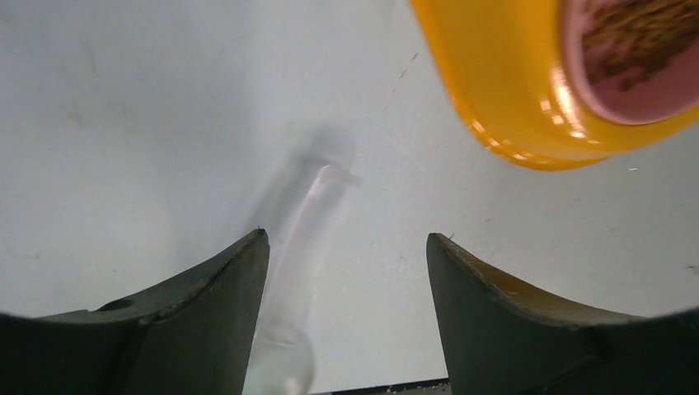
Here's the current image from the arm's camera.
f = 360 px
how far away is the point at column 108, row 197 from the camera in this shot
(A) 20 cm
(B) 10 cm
A
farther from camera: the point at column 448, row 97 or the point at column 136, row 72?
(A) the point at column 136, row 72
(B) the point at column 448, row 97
B
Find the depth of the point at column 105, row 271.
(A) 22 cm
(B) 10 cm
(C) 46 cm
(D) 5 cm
A
